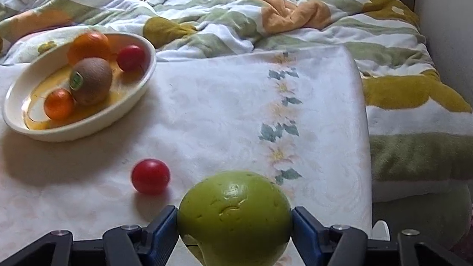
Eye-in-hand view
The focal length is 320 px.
Would the horizontal pixel coordinate of the centre be smaller than that of the brown kiwi?
Options: no | yes

no

If the brown kiwi got shoved away from the green apple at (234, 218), would it move to the right from the camera's view?
Options: no | yes

no

Advising a photographer using on-camera flash on two matching objects: which risks being underexposed, the brown kiwi or the green apple?
Options: the brown kiwi | the green apple

the brown kiwi

For a loop over y counting up from 0 in top-left-origin pixel coordinates, which is reached first, the brown kiwi or the green apple?
Options: the green apple | the brown kiwi

the brown kiwi

